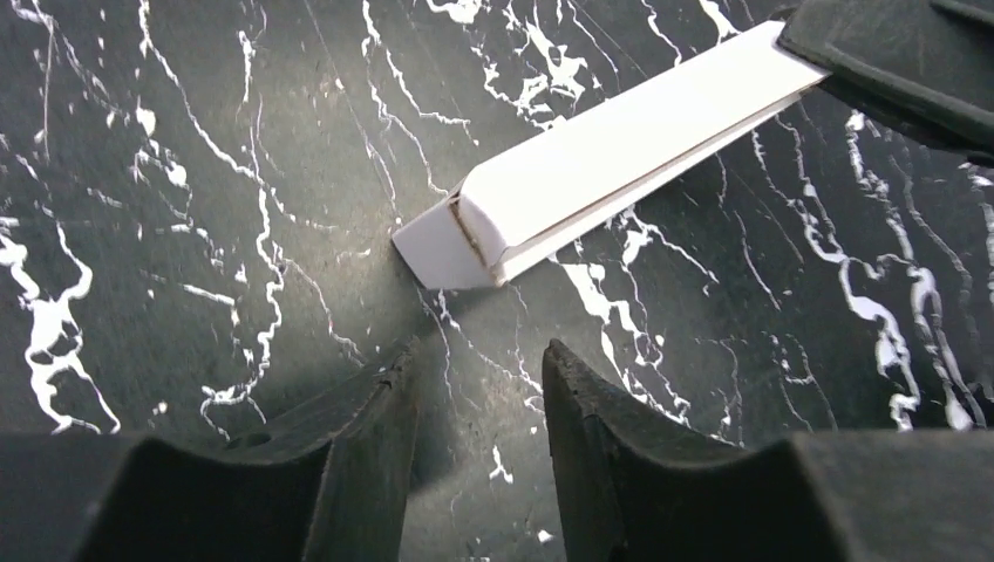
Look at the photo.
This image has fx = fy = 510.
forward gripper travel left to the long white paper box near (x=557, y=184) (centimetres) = 1.3
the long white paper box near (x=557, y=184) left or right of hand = right
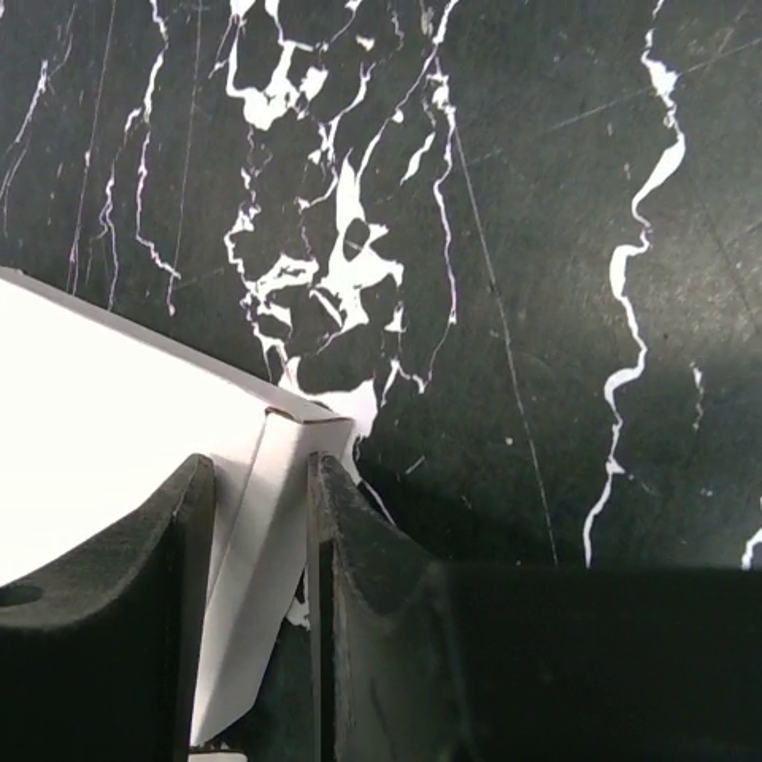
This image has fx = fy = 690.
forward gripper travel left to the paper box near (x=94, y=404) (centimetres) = 2.5
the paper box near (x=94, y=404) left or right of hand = left
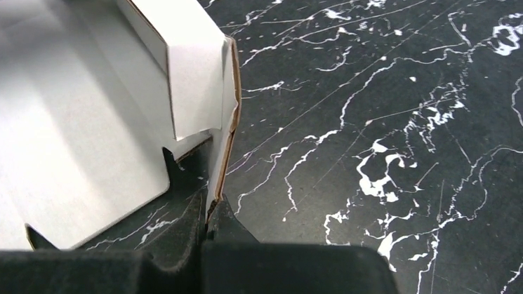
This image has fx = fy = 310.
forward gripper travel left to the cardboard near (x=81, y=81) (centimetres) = 7.3
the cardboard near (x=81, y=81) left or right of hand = left
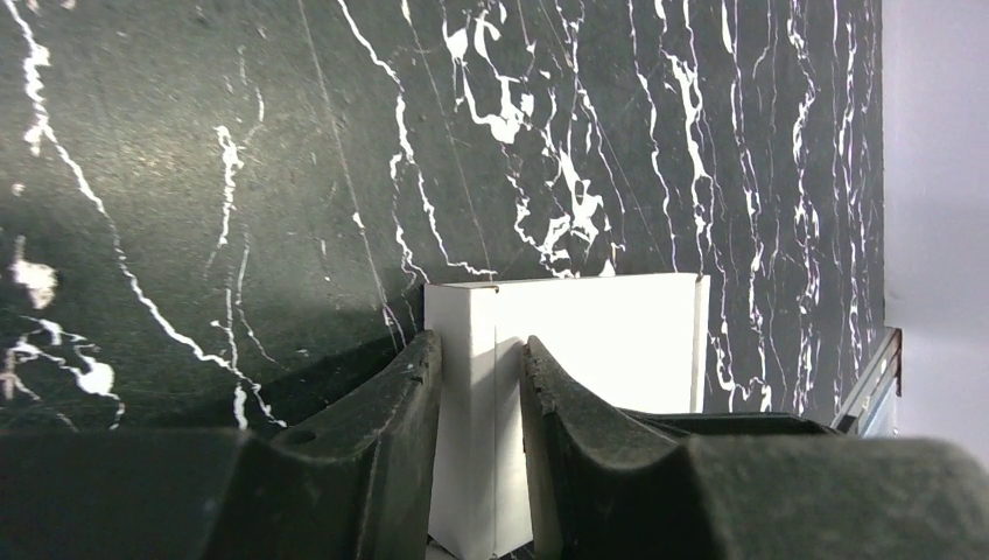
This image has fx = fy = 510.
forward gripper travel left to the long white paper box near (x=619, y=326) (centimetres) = 2.2
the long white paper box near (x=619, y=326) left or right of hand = right
